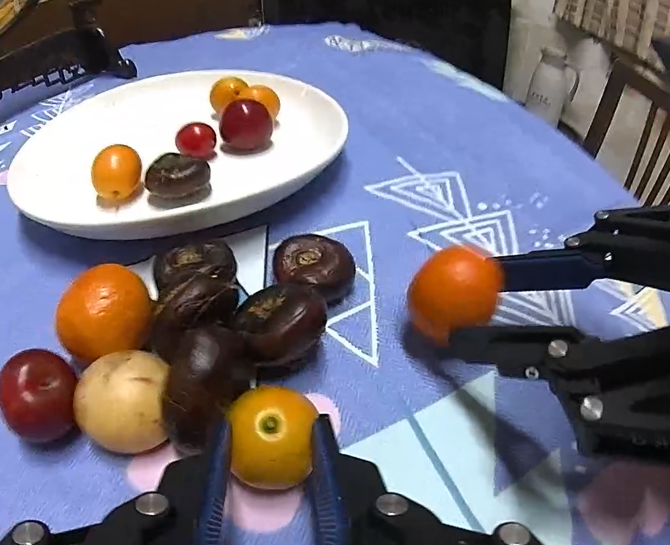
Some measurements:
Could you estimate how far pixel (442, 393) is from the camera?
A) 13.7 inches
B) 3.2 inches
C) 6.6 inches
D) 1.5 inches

C

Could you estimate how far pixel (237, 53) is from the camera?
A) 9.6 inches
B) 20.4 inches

B

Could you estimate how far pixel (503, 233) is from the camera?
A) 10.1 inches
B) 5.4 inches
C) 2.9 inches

A

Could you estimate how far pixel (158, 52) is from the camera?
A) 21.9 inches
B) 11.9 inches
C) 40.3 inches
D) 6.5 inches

A

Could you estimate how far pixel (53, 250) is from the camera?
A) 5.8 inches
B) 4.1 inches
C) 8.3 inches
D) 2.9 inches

C

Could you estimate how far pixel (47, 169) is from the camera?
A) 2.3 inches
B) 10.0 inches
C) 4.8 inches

B

